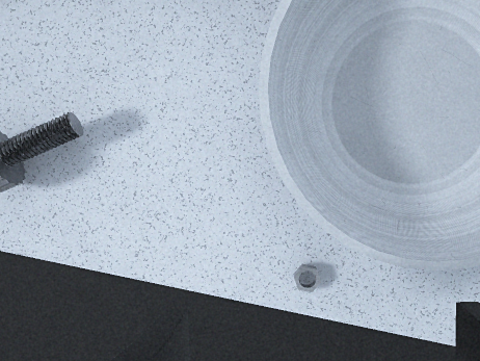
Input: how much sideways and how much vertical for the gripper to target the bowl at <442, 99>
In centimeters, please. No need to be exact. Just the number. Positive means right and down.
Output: [+5, -7]
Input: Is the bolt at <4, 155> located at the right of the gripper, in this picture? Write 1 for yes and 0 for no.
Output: 0
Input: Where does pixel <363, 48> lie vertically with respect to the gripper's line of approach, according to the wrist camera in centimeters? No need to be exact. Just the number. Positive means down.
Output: -9
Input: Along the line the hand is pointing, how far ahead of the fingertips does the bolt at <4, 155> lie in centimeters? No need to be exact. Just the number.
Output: 5
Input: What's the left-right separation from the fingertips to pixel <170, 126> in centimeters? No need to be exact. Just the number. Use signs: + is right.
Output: -5
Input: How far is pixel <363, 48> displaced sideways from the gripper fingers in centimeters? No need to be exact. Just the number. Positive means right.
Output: +2
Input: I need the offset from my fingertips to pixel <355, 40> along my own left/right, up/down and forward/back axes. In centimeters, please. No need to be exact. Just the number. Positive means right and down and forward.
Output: [+2, -9, +6]
